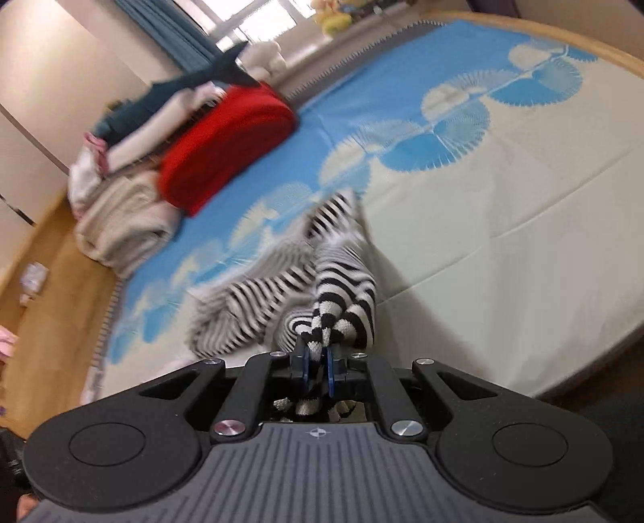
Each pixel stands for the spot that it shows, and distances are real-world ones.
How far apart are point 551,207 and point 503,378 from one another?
23.0cm

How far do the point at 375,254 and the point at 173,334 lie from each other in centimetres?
56.8

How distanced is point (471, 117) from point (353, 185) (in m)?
0.29

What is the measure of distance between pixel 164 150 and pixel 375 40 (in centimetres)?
106.3

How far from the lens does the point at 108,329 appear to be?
1138 millimetres

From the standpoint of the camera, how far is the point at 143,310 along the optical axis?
94.8 cm

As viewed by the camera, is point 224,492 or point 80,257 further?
point 80,257

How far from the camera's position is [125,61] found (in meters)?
1.02

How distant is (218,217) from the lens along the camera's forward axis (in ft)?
3.09

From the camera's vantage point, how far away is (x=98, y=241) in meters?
1.14

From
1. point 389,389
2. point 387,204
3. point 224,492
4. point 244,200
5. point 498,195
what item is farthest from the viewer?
point 244,200

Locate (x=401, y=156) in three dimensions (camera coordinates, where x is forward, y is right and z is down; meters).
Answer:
(0.548, 0.163, -0.223)

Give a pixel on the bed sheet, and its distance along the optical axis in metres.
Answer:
(502,208), 0.351 metres

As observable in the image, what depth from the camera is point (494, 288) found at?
30.8cm

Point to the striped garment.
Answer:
(346, 290)

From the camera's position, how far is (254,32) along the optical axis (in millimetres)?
1644

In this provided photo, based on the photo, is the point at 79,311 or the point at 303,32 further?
the point at 303,32

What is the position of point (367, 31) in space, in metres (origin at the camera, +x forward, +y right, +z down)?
(1.069, 0.227, -1.107)

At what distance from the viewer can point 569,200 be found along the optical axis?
0.29 metres
